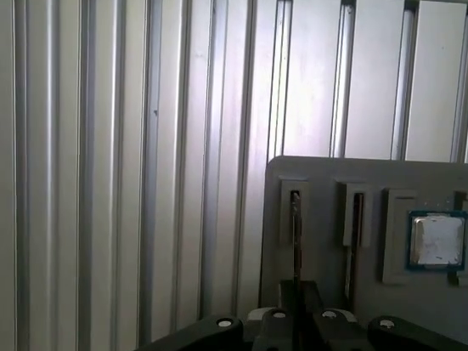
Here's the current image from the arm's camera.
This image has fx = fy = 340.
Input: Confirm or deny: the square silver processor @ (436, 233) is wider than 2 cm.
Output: yes
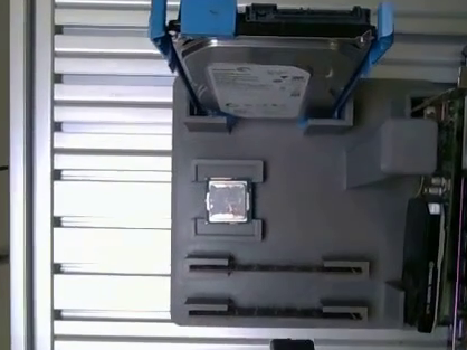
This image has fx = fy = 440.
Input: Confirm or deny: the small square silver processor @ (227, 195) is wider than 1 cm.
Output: yes
